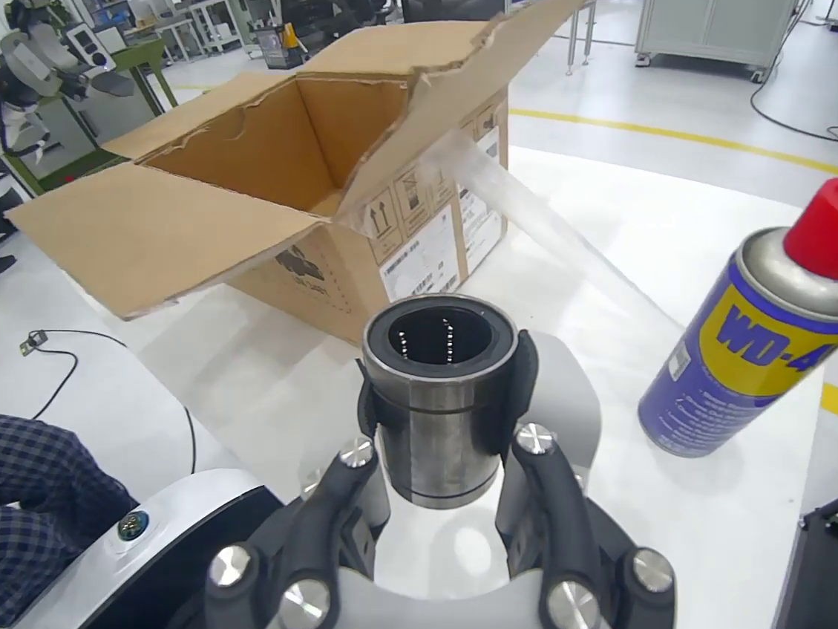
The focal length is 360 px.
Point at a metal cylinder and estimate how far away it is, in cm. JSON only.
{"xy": [457, 414], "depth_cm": 10.0}
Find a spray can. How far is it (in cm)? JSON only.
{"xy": [794, 292], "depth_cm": 13.9}
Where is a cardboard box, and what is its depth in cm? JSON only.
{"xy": [352, 142], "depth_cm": 46.6}
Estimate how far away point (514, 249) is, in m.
0.423
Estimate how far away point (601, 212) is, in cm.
44.3
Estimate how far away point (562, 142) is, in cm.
196.9
